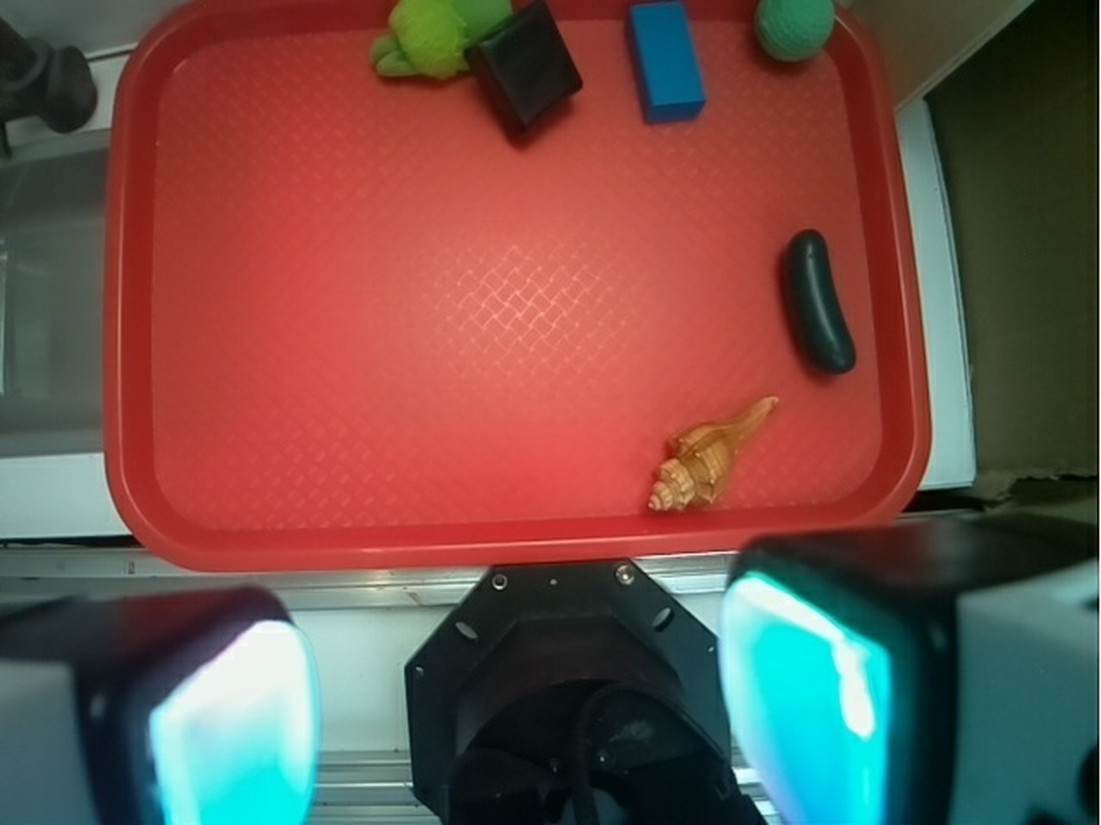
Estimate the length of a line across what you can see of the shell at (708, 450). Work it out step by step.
Actual size ≈ 2.8 cm
Endpoints: (680, 433), (733, 465)
Apparent size = sqrt((733 - 680)^2 + (465 - 433)^2) = 62 px
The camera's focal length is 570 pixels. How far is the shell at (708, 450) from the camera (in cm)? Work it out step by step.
Depth = focal length * actual size / apparent size = 570 * 2.8 / 62 = 25.7 cm
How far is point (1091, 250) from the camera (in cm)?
22.0
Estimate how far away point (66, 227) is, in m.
0.289
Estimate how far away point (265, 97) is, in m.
0.290
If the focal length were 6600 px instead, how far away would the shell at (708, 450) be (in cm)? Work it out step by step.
Depth = focal length * actual size / apparent size = 6600 * 2.8 / 62 = 298.1 cm
